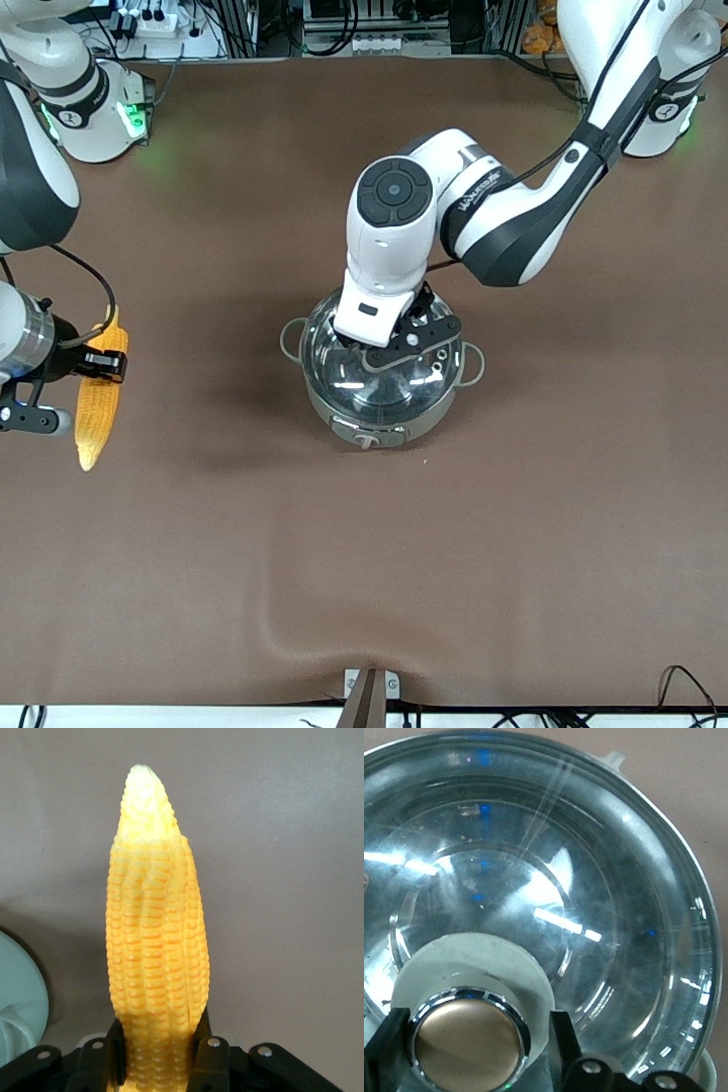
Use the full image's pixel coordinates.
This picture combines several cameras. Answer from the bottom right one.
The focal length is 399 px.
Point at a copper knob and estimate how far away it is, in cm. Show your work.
Position in the image: (467, 1044)
Endpoints: (414, 1046), (523, 1046)
Apparent size = 523 - 414 = 109 px
Actual size ≈ 3.8 cm
Distance from the camera = focal length · actual size / apparent size = 399 · 3.8 / 109 = 13.9 cm
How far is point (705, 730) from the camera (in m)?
0.306
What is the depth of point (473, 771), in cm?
18.5
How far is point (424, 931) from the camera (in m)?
0.284
